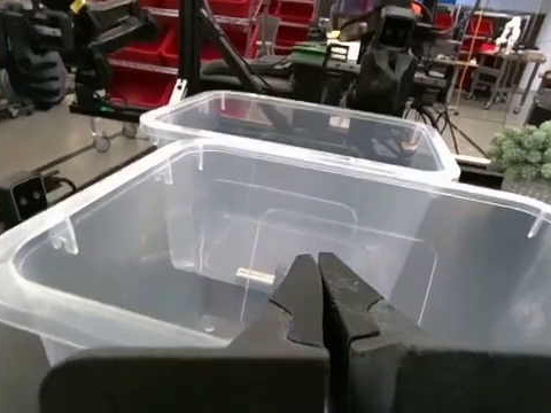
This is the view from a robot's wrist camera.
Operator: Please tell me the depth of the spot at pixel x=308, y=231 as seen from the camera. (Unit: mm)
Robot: Looks like 283 mm.
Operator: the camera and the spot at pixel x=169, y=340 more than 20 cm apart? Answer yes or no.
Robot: no
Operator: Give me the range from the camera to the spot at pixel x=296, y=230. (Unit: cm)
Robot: Maybe 28.5 cm.
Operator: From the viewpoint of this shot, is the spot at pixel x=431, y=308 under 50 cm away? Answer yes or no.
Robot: yes
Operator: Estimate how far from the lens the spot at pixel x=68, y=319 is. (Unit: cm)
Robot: About 11.6 cm from the camera.
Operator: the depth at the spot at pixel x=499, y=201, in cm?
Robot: Roughly 24.1 cm.
